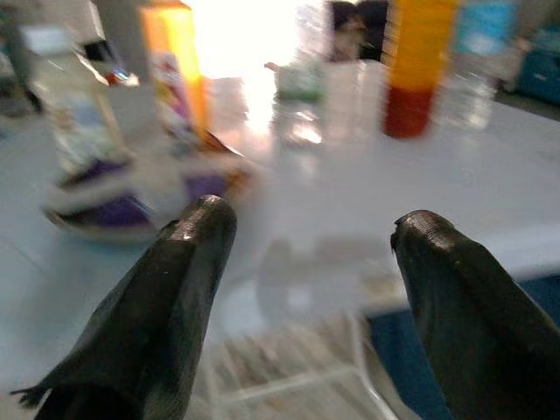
Relative to the camera, the spot at (185, 52) sits at a depth of 32.2 centimeters.
Relative to the camera, the spot at (178, 24) sits at a depth of 30.9 centimeters.
Relative to the camera, the spot at (434, 63) sits at a depth of 39.0 centimeters.
Relative to the camera, the spot at (405, 284) sits at a depth of 9.4 centimeters.
Relative to the camera, the spot at (216, 187) sits at a depth of 27.1 centimeters.
Relative to the camera, the spot at (291, 218) sits at a depth of 29.9 centimeters.
The spot at (291, 218) and the spot at (434, 63) sit about 24.9 centimeters from each other.
